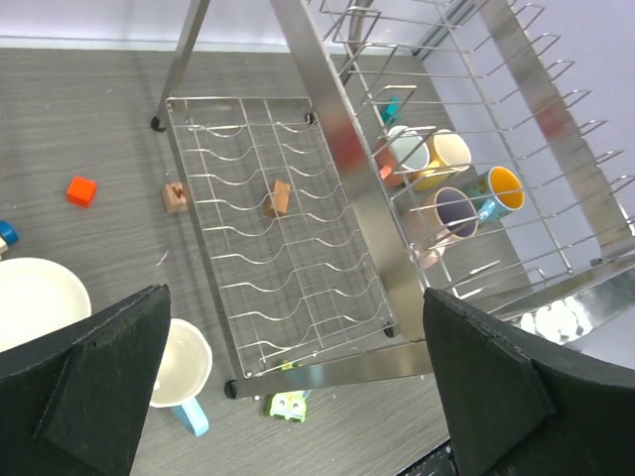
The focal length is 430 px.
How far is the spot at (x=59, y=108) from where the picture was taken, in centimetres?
54.8 cm
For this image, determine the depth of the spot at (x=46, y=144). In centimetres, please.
52.4 cm
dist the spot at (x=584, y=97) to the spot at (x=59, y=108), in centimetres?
84.2 cm
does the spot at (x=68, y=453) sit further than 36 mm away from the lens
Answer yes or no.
yes
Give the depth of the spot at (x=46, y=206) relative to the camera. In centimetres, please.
49.8 cm
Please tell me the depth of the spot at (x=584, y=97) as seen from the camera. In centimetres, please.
76.5 cm
